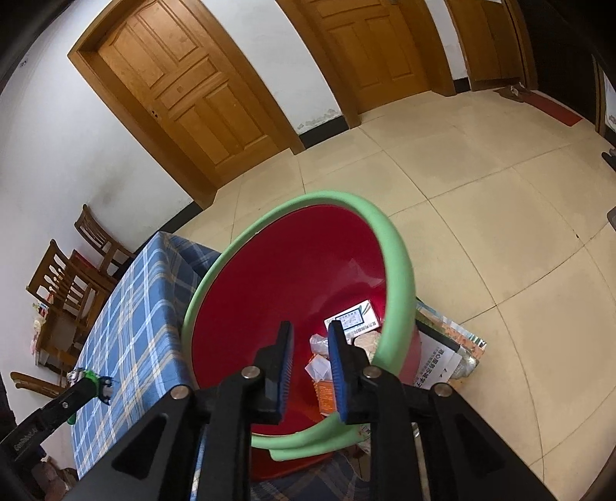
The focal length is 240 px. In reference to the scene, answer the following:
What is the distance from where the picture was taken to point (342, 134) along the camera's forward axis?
4.789 ft

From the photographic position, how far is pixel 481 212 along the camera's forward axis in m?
0.684

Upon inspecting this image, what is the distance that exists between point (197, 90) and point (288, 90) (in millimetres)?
708

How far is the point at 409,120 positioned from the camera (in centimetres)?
122.9

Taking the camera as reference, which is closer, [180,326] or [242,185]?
[180,326]

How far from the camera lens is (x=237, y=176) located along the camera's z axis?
73.68 inches

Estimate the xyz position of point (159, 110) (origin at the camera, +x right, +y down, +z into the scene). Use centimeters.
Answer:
(-116.9, -123.2, 126.0)

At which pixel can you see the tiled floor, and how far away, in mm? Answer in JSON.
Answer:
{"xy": [481, 212], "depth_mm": 684}

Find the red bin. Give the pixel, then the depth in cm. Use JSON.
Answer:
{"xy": [269, 289], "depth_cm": 33.2}

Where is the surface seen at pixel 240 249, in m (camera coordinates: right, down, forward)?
(-0.085, -0.023, 0.288)

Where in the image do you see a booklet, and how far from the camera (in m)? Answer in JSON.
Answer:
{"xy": [446, 351], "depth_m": 0.301}

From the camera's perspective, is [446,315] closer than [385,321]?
No

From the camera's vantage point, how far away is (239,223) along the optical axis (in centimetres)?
139.7

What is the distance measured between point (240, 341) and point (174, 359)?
13.6cm

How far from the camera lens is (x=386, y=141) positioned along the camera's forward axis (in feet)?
3.899

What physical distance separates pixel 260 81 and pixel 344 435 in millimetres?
1676

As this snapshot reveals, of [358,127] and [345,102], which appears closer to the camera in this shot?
[345,102]

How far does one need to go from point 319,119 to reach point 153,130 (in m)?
1.270

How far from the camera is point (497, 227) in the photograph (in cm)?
62.0

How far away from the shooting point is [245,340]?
0.315m
